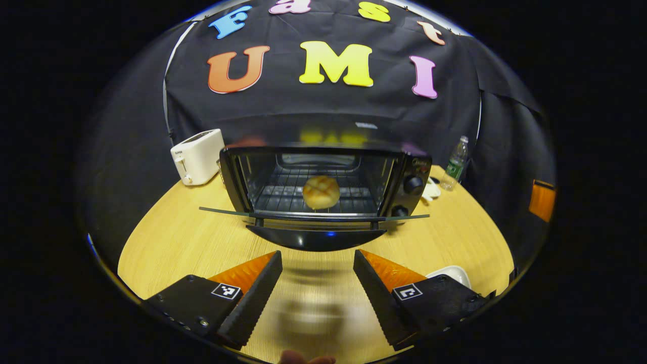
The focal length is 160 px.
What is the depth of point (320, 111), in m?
0.584
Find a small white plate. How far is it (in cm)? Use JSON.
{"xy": [446, 271], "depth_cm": 17.5}
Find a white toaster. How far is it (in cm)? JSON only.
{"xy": [196, 152], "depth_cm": 36.0}
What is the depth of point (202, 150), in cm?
38.8
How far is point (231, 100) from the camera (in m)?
0.514
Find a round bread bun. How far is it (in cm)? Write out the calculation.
Location: (322, 187)
Edges: (302, 194), (339, 189)
Size in the image = √((339 − 302)² + (194 − 189)²) = 37 px
Real size ≈ 5.9 cm
Depth = focal length × real size / size in the image = 160 × 5.9 / 37 = 25.5 cm
